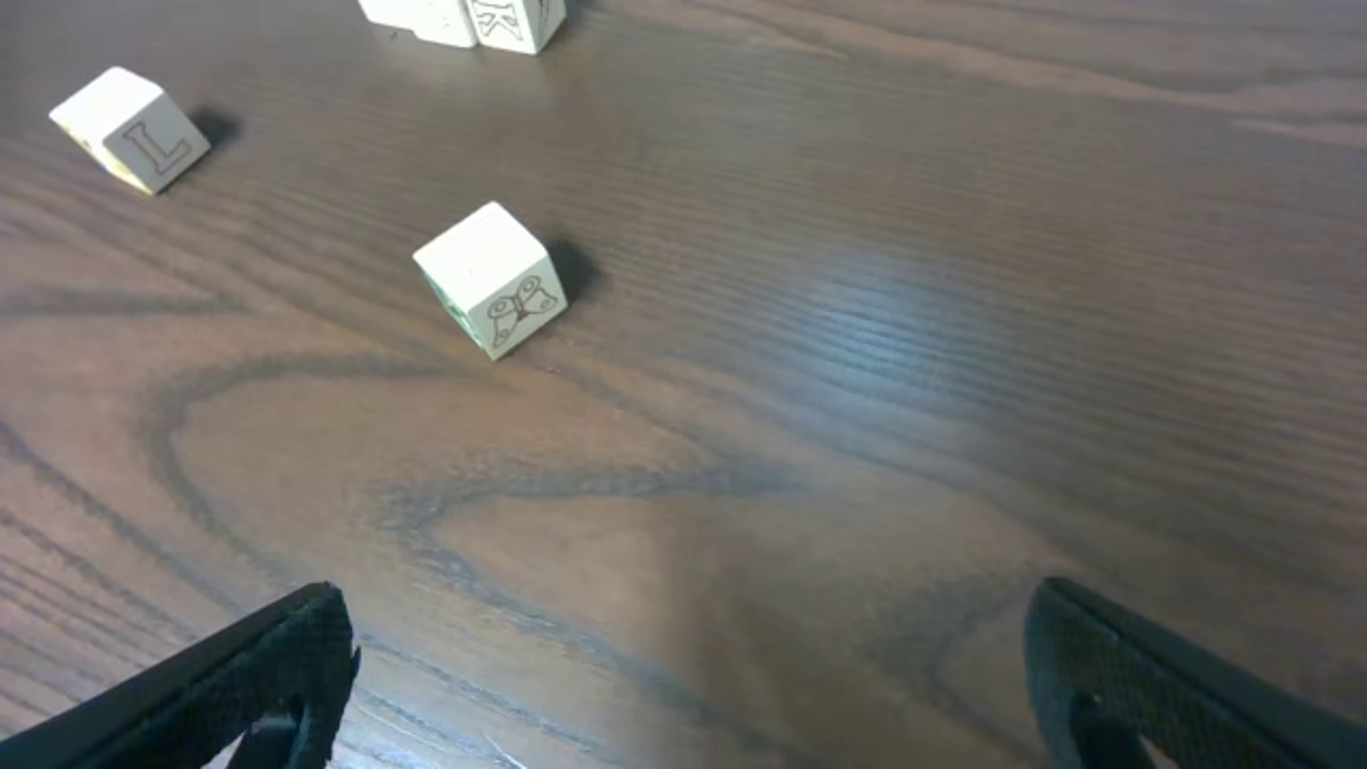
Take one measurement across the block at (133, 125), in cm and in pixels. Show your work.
Actual size ≈ 3.5 cm
Edge pixels: (98, 161), (165, 95)
Size in the image = √((165 - 98)² + (161 - 95)²) = 94 px
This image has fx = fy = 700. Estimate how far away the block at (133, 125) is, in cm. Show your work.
Depth = focal length × actual size / size in the image = 700 × 3.5 / 94 = 26.1 cm
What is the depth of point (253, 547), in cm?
19.7
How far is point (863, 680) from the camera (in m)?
0.169
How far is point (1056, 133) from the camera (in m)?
0.249
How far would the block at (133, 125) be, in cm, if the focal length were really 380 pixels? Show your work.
Depth = focal length × actual size / size in the image = 380 × 3.5 / 94 = 14.1 cm
